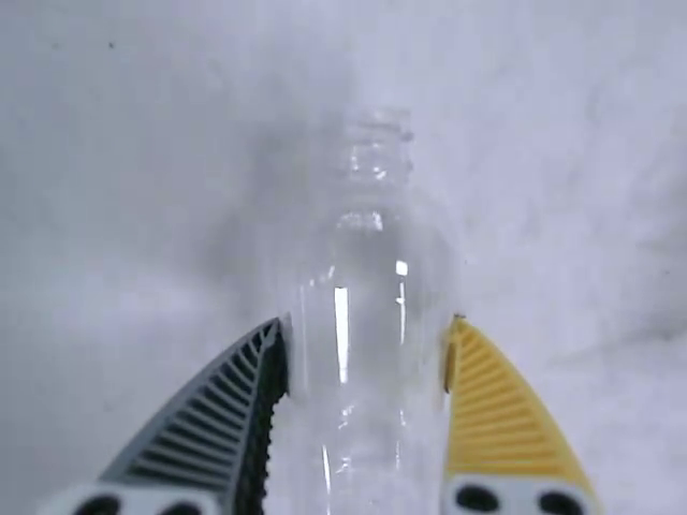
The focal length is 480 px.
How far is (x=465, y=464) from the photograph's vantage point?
0.277 ft

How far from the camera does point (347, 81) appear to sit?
0.392 ft

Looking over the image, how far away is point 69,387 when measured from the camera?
144mm

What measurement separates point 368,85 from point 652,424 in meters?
0.132

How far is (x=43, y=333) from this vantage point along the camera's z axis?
139 millimetres

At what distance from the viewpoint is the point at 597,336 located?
5.51 inches

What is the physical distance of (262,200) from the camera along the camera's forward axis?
5.04 inches

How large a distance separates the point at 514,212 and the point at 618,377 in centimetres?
6.1

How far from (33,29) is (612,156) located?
0.480 feet

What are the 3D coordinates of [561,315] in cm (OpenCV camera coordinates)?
(6.2, 1.6, 13.8)

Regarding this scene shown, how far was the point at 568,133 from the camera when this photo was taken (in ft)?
0.405

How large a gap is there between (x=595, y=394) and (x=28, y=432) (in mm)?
172

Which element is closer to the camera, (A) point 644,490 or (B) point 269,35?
(B) point 269,35

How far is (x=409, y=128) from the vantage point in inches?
4.83

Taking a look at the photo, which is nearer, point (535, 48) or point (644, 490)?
point (535, 48)

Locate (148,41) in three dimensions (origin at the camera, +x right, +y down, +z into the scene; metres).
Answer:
(-0.047, -0.052, 0.117)

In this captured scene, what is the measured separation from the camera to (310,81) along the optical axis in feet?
0.392

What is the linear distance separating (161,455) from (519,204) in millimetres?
102

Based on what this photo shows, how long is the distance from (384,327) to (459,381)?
0.031 meters

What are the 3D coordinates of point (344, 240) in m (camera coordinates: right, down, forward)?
(0.000, -0.005, 0.126)
